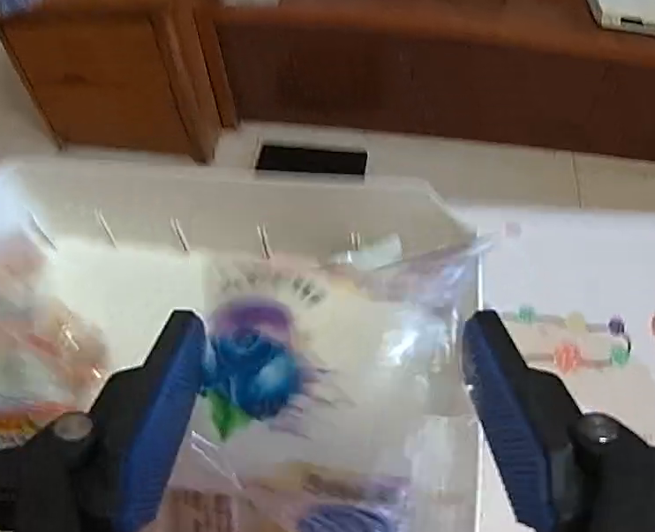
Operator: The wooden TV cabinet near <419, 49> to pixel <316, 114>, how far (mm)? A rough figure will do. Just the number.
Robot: 328
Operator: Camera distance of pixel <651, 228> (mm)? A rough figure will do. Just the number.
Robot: 364
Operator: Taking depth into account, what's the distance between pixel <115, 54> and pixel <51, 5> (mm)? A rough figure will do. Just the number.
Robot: 175
